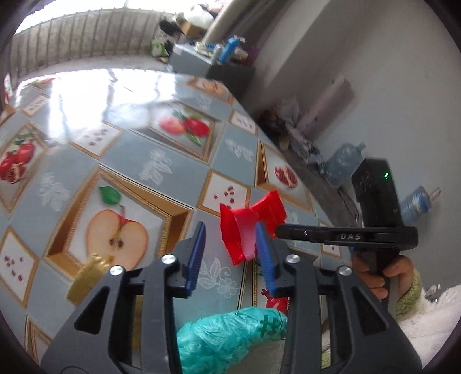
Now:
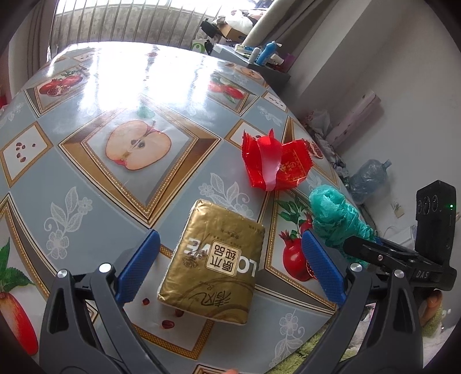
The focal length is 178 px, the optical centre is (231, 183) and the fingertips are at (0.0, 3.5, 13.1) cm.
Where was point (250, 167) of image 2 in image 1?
[228, 243]
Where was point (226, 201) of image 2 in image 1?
[211, 280]
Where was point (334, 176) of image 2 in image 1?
[309, 201]
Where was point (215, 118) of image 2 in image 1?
[183, 179]
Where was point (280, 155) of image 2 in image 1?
[256, 219]
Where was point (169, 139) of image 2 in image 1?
[143, 227]
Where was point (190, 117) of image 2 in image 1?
[157, 187]
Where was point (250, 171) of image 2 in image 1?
[229, 248]
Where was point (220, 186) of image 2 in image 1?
[203, 267]
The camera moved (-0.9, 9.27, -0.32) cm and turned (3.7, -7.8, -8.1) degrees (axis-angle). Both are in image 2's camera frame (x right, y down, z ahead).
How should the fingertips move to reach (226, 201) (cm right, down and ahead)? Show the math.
In image 1: (211, 280)
Lens distortion: too large to triangulate
Estimated depth ≈ 16.2 cm
Right of the camera = (x - centre x) · depth / focal length = (226 - 231) · 16.2 / 178 = -0.5 cm
Down from the camera = (y - centre y) · depth / focal length = (201 - 183) · 16.2 / 178 = 1.6 cm
From the fingertips = (right, down, depth) - fingertips = (-0.5, 1.6, 16.2) - (0.0, 3.5, 13.1) = (-0.5, -1.9, 3.1) cm
Is that point where the fingertips would close? no
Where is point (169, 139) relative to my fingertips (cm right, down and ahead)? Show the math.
In image 1: (143, 227)
Lens distortion: too large to triangulate
Estimated depth ≈ 17.6 cm
Right of the camera ≈ -6.6 cm
Down from the camera ≈ -4.7 cm
From the fingertips = (right, down, depth) - fingertips = (-6.6, -4.7, 17.6) - (0.0, 3.5, 13.1) = (-6.6, -8.2, 4.5) cm
Is that point where the fingertips would close? no
